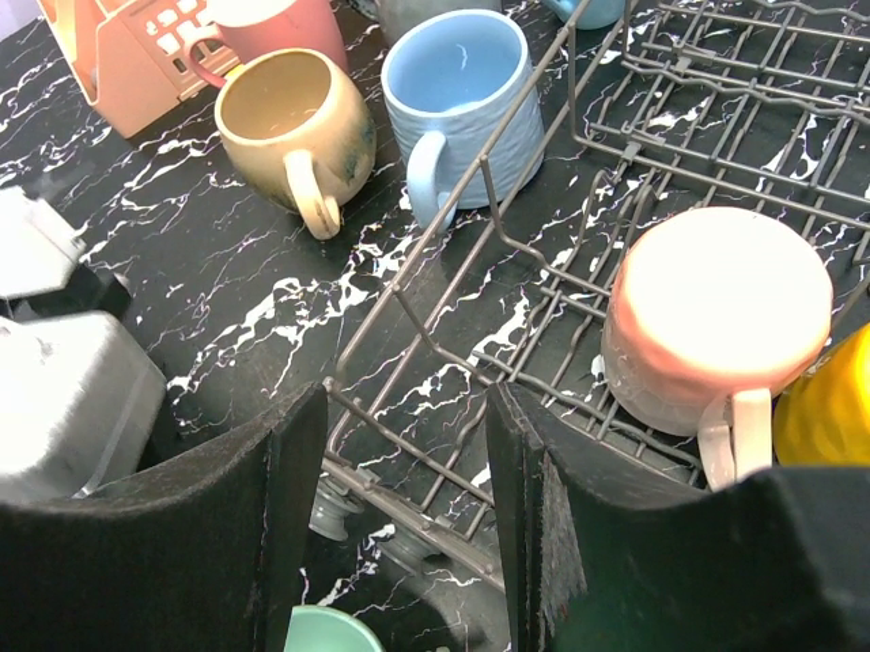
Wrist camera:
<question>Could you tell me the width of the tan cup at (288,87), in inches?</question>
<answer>Just about 4.3 inches.</answer>
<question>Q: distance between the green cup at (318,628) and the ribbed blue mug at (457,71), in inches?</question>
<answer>I'd say 13.5 inches.</answer>
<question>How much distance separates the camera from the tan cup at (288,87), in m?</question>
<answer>Approximately 0.375 meters.</answer>
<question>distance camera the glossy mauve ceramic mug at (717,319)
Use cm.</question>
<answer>It's 20.6 centimeters away.</answer>
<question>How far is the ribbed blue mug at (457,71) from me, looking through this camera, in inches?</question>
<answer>Roughly 14.3 inches.</answer>
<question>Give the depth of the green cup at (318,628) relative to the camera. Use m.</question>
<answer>Looks like 0.244 meters.</answer>
